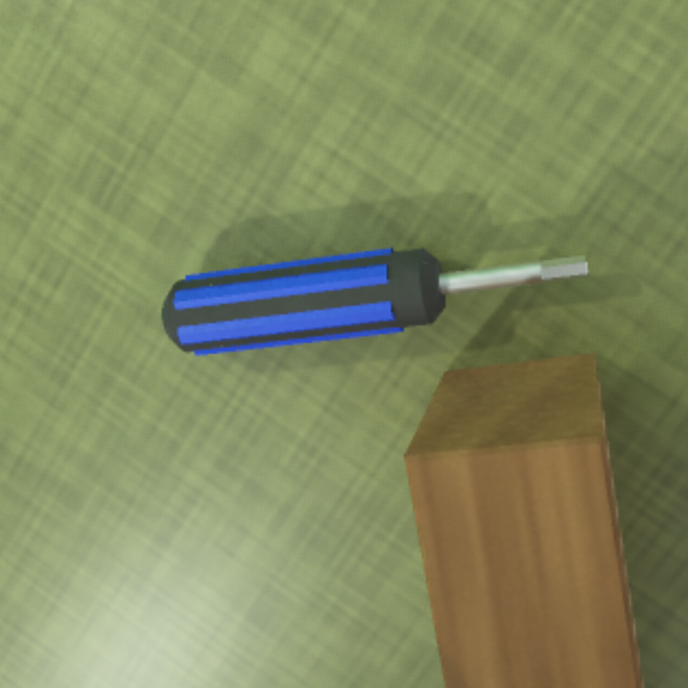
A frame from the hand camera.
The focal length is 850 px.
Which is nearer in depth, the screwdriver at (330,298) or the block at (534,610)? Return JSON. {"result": "block"}
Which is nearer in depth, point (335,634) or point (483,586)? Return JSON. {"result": "point (483,586)"}
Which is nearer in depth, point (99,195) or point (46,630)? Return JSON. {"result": "point (99,195)"}
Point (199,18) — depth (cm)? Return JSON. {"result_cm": 19.5}
